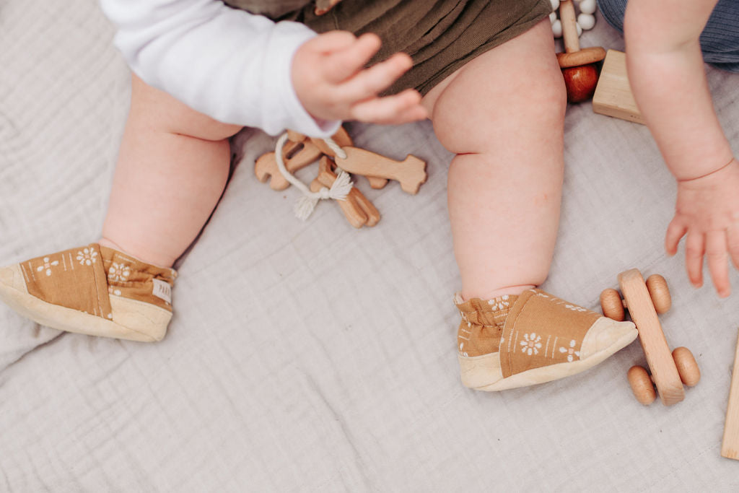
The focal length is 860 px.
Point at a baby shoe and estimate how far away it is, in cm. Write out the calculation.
Location: (531, 339)
Edge pixels: (457, 343), (636, 333)
Apparent span = sqrt((636 - 457)^2 + (343 - 333)^2) = 179 px
Actual span ≈ 12.0 cm
Depth = focal length * actual span / apparent span = 860 * 12.0 / 179 = 57.7 cm
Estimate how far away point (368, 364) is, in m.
0.64
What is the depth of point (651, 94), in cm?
53.7
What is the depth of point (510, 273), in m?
0.59
